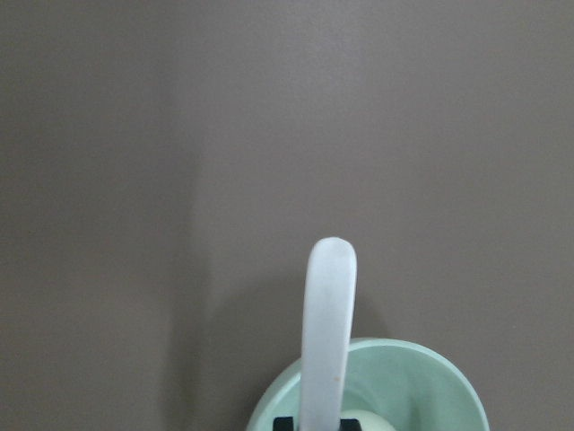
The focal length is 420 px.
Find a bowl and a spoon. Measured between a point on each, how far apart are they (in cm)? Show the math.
Bowl: at (417, 387), depth ~ 23.3 cm
Spoon: at (326, 332), depth ~ 12.0 cm
Offset across the image ~ 8.7 cm
Depth offset = 23.3 - 12.0 = 11.3 cm
Distance = sqrt(offset across the image**2 + depth offset**2) = sqrt(8.7**2 + 11.3**2) = 14.3 cm
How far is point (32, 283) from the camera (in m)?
0.212
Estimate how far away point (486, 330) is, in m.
0.286
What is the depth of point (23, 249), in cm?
21.2
